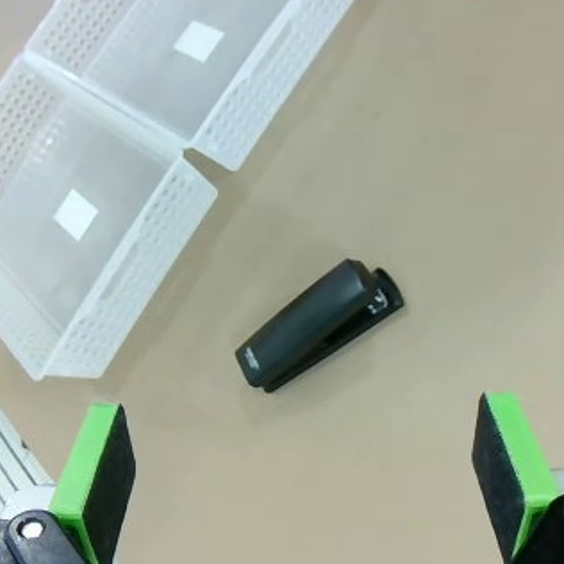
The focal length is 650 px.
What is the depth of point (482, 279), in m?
0.424
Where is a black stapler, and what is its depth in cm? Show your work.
Pixel: (350, 298)
Opposite edges: (243, 370), (387, 274)
Size in pixels = sqrt((387 - 243)**2 + (370 - 274)**2) = 173 px
Real size ~ 11.9 cm
Distance = focal length * real size / size in pixels = 650 * 11.9 / 173 = 44.7 cm
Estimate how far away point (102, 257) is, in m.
0.578
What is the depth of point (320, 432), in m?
0.438
